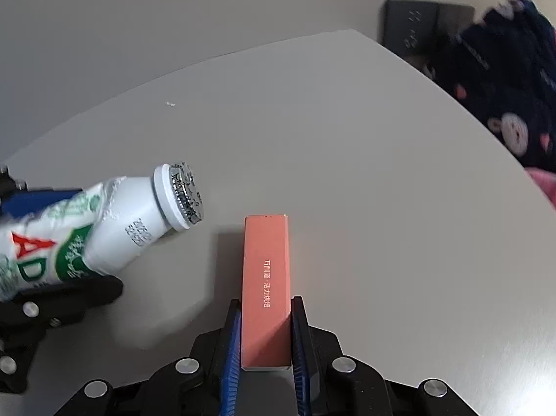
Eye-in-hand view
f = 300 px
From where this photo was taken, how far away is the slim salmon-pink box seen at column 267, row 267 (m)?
Estimated at 0.119 metres.
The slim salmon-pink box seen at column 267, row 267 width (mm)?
I'd estimate 18 millimetres.
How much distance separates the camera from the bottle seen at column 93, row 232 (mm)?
The bottle seen at column 93, row 232 sits about 121 millimetres away.
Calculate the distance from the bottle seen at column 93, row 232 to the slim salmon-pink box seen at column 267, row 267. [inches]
Close to 3.2 inches.
